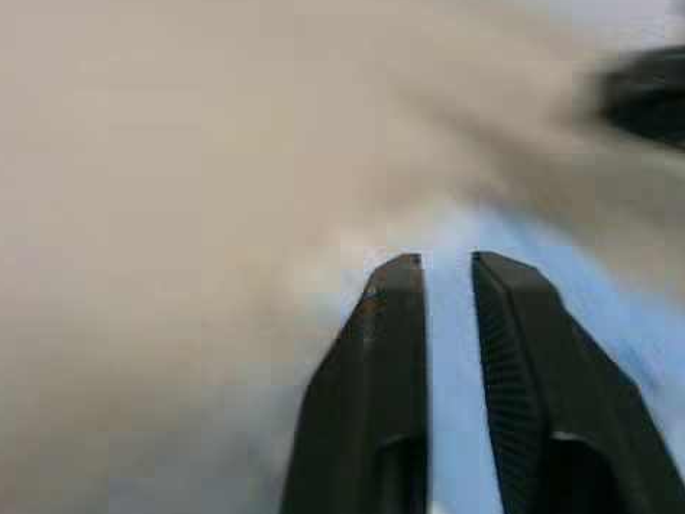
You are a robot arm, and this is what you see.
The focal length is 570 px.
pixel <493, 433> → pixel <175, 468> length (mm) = 91
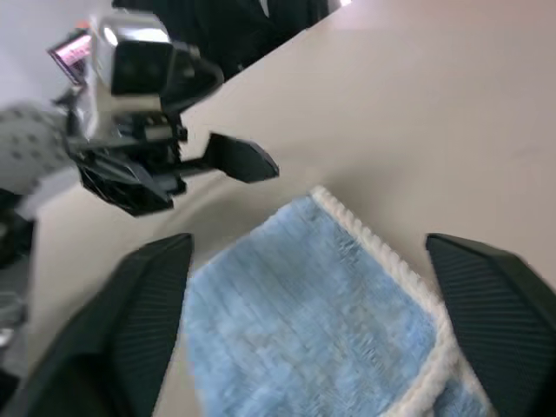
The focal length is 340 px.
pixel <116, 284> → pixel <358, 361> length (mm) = 138
